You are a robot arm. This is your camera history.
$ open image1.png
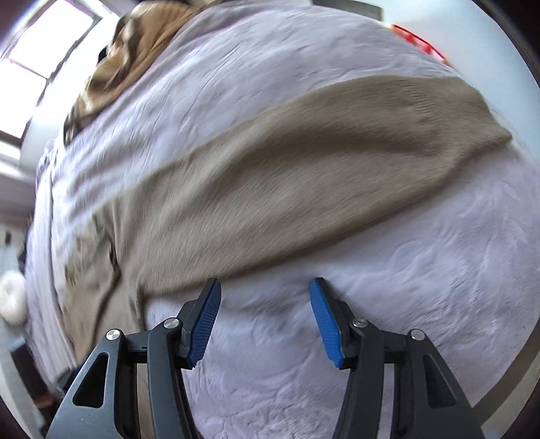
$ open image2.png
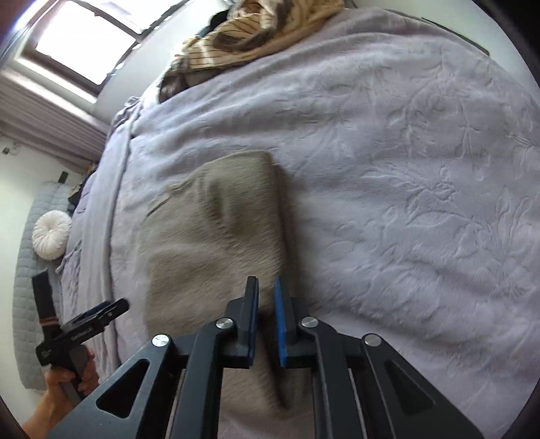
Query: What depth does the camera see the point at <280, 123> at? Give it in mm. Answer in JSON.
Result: {"result_mm": 248}
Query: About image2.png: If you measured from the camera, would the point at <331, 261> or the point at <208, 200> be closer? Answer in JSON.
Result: {"result": "point at <331, 261>"}
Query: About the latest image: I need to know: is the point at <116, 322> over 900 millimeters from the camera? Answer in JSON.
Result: {"result": false}
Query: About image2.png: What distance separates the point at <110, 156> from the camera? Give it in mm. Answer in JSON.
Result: {"result_mm": 879}
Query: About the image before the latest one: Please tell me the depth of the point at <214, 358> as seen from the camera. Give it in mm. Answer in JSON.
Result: {"result_mm": 163}
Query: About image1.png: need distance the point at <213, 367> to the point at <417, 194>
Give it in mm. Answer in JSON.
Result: {"result_mm": 220}
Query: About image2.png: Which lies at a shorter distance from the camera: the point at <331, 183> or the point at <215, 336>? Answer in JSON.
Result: {"result": "point at <215, 336>"}
